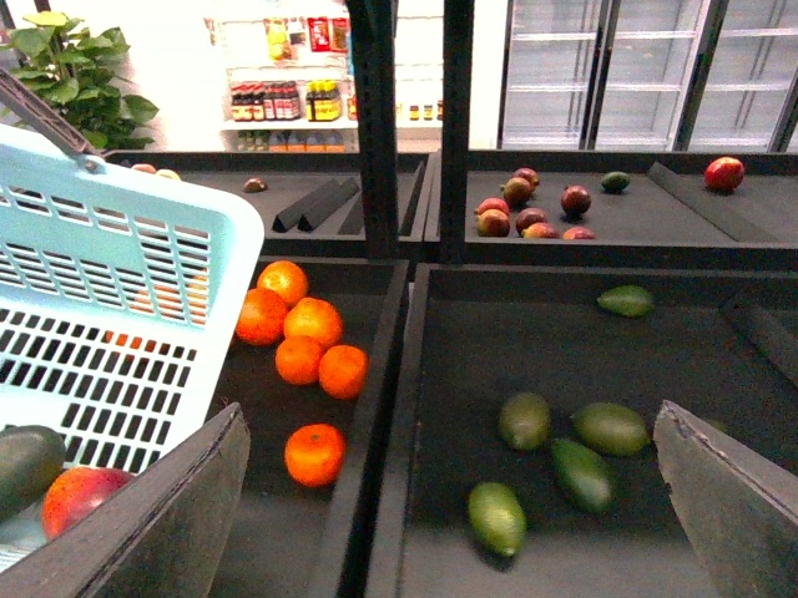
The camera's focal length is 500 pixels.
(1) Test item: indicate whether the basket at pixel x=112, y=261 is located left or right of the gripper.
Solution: left
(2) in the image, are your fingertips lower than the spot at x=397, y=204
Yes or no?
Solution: yes
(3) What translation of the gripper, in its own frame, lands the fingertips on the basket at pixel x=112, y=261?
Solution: left: 25.5 centimetres, down: 11.0 centimetres and forward: 30.9 centimetres
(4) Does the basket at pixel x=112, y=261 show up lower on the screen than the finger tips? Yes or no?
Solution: no
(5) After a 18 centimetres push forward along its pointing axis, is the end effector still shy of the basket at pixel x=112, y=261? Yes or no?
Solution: yes
